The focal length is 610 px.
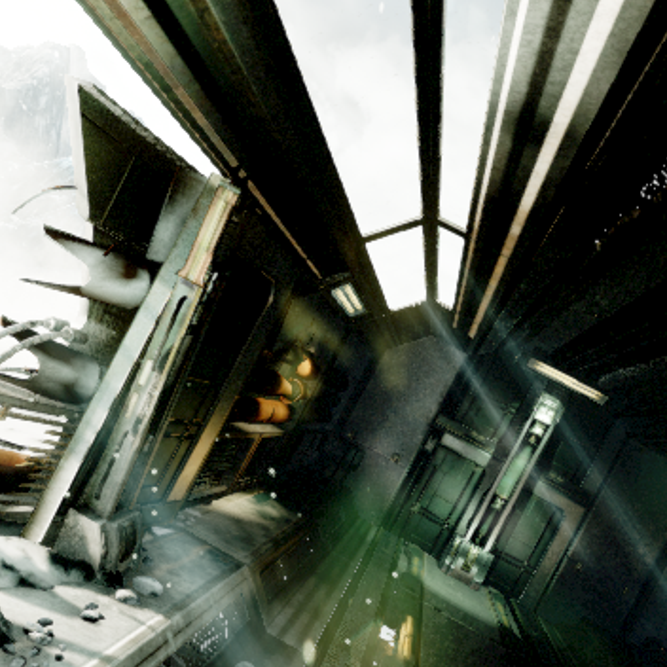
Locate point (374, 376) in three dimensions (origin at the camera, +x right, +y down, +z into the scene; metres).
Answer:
(0.89, 0.96, 12.67)

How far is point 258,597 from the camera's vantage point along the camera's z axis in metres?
5.45

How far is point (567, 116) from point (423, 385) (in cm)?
967

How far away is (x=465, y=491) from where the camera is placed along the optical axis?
12.0m

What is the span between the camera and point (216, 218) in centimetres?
383

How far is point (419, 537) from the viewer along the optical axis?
12004 millimetres

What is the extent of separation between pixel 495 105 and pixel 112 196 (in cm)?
241

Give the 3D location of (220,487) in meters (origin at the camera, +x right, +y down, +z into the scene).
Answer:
(-1.31, 1.87, 7.15)

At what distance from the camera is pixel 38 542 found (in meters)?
3.93

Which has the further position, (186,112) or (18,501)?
(18,501)

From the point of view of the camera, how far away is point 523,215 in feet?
14.6

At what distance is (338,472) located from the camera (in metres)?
11.3

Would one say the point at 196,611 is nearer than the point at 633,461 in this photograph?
Yes

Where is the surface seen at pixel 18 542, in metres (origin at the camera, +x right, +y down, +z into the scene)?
(-1.91, 1.30, 3.76)

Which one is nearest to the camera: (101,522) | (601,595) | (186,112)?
(186,112)

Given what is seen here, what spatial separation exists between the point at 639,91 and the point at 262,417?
5.41 metres

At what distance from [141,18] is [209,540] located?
4.39m

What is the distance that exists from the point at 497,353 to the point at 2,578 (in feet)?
34.0

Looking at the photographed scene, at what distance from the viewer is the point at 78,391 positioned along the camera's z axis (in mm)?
4207

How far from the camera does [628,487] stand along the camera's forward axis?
11.4m

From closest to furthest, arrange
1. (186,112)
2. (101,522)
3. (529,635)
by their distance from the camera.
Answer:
(186,112)
(101,522)
(529,635)

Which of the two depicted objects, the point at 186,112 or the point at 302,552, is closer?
the point at 186,112

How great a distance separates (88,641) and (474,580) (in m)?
9.07
